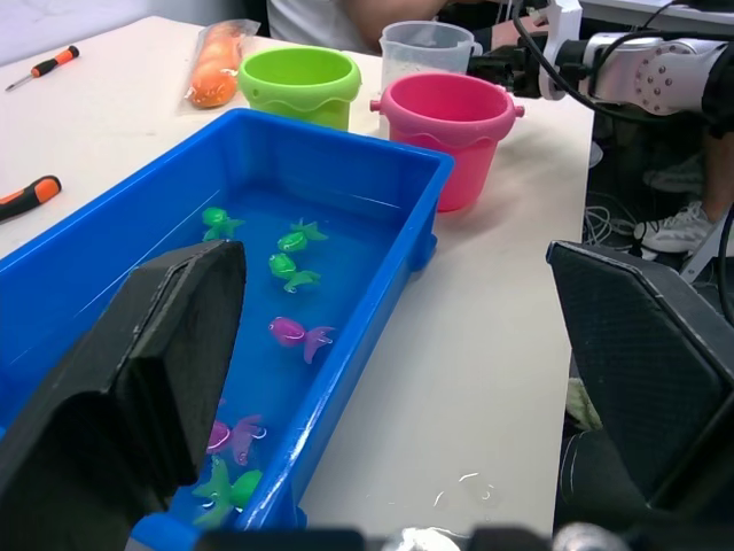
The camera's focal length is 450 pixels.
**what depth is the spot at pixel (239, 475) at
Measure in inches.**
8.3 in.

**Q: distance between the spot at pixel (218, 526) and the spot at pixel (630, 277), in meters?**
0.193 m.

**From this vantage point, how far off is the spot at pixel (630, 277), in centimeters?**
7.1 cm.

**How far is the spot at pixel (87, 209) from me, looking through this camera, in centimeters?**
25.8 cm.

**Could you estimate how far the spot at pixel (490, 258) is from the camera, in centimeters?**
36.3 cm.

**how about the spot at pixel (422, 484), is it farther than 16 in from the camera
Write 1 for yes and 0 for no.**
0

